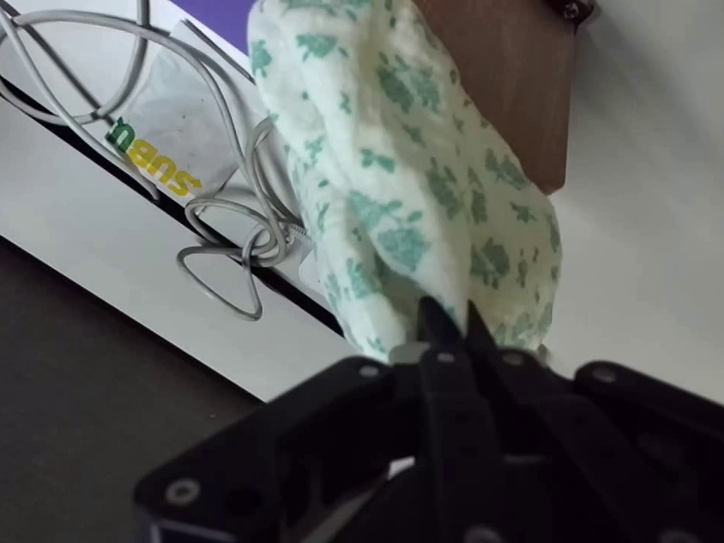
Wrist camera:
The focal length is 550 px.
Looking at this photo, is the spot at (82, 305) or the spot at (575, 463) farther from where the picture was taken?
spot at (82, 305)
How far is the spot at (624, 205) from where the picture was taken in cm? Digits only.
60
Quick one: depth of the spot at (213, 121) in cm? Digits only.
55
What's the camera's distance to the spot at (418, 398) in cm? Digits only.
12
